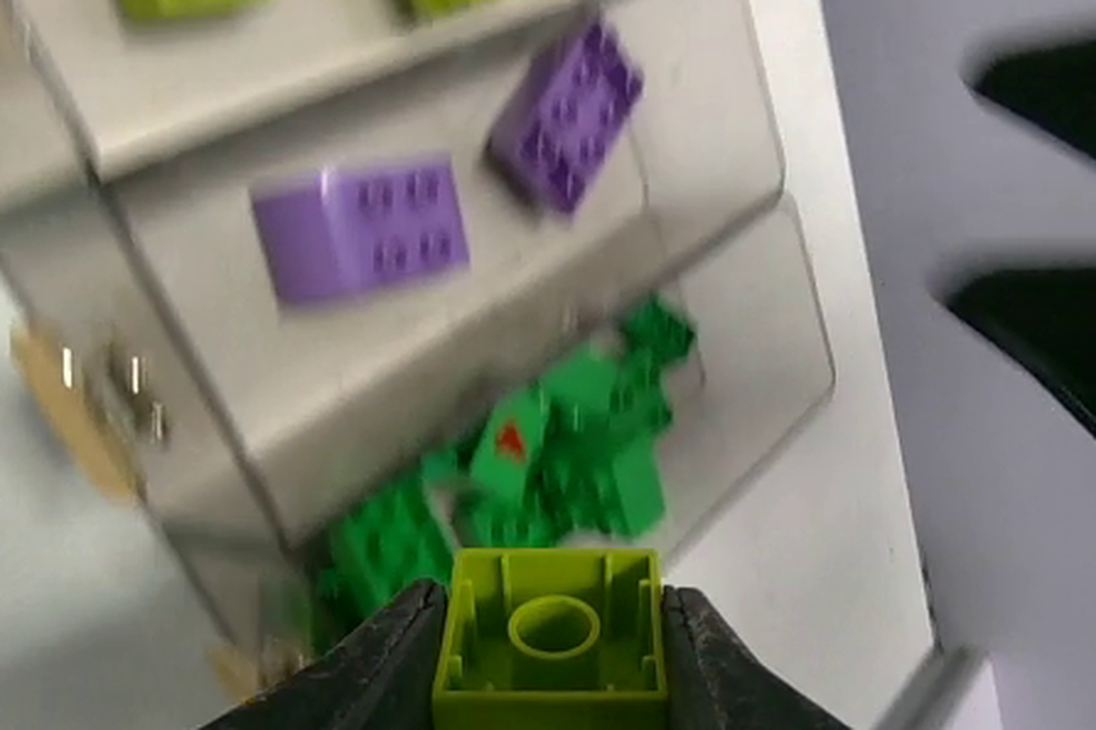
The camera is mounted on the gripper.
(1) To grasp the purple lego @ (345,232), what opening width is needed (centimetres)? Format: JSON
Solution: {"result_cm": 3.1}
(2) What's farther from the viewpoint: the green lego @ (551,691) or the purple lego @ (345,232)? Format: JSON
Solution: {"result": "purple lego"}
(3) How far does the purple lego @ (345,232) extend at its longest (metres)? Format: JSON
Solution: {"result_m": 0.055}
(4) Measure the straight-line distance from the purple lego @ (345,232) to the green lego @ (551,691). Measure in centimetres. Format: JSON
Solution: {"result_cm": 16.8}
